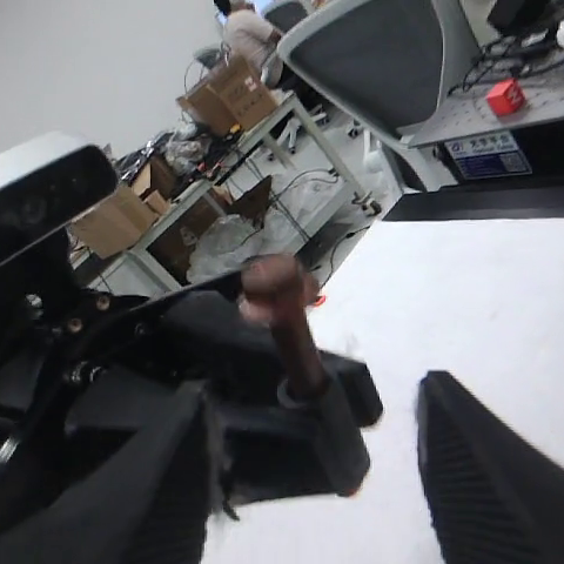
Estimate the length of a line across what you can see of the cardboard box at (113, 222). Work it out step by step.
Actual size ≈ 26.5 cm
Endpoints: (89, 247), (139, 197)
Size in the image = √((139 - 89)² + (247 - 197)²) = 71 px
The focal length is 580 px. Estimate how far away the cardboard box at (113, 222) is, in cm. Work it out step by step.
Depth = focal length × actual size / size in the image = 580 × 26.5 / 71 = 216.5 cm
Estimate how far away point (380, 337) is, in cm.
66.6
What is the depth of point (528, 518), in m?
0.073
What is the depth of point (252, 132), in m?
2.458
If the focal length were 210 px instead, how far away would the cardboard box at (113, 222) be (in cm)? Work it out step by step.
Depth = focal length × actual size / size in the image = 210 × 26.5 / 71 = 78.4 cm
